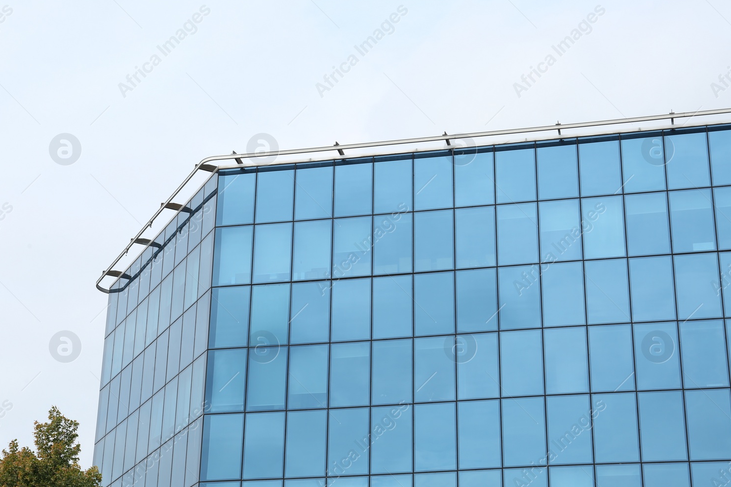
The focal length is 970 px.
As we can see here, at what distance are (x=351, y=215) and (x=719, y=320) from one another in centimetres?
1335

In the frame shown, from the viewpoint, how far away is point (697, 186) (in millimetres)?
33774

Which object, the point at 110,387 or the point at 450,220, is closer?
the point at 450,220

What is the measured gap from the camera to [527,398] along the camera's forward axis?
32.3m

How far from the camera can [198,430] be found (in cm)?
3441

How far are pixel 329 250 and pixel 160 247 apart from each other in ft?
30.0

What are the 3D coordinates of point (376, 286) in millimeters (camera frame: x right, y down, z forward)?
(409, 1547, 34807)

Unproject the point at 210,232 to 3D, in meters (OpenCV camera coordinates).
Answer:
(-5.94, -0.42, 37.01)

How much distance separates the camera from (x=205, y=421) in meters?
34.4

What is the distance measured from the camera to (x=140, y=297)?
41983 mm

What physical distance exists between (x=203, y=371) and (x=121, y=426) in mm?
8092

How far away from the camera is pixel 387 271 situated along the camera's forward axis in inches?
1373

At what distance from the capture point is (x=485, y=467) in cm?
3179

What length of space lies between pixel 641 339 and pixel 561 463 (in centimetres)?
492

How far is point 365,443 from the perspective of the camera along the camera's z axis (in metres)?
32.8

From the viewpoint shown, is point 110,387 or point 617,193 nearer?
point 617,193

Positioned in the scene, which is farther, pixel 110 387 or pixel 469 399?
pixel 110 387

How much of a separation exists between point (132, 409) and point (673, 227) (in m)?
22.8

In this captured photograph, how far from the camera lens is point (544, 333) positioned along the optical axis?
33.0 meters

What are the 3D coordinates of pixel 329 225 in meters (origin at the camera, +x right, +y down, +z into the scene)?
(-1.34, -0.68, 35.94)

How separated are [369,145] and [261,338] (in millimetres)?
8212
